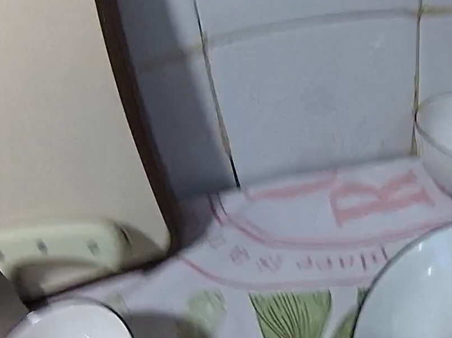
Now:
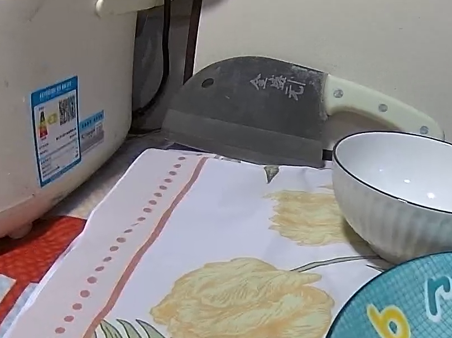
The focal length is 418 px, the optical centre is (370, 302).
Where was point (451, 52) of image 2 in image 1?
[79, 117]
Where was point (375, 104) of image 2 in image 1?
[33, 245]
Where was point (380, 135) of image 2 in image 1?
[17, 337]
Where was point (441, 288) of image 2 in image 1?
out of view
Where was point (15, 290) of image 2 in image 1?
out of view
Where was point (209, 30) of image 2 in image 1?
out of view
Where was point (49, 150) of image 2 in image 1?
out of view
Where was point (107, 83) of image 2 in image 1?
out of view
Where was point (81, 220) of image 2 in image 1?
out of view
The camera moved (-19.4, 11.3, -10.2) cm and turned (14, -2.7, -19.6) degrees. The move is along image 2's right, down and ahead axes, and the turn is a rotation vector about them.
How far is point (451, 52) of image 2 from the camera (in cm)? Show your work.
In image 1: (79, 117)
Lens distortion: too large to triangulate
Depth ≈ 31.8 cm
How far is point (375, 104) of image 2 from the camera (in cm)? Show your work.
In image 1: (33, 245)
Lens distortion: too large to triangulate
Depth ≈ 32.4 cm
